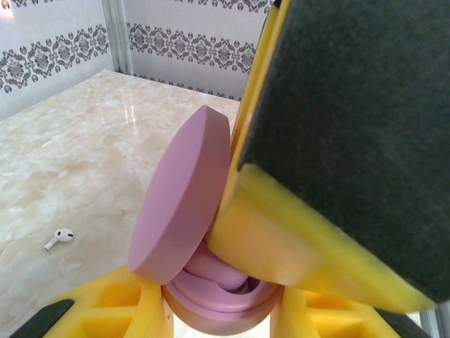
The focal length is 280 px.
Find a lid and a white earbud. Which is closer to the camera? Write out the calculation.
Lid: at (181, 200), depth ~ 5.9 cm
White earbud: at (63, 235), depth ~ 32.1 cm
Comparison: 5.9 < 32.1
Closer: lid
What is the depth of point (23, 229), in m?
0.34
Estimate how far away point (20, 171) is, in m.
0.41
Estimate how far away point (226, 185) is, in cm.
5.7
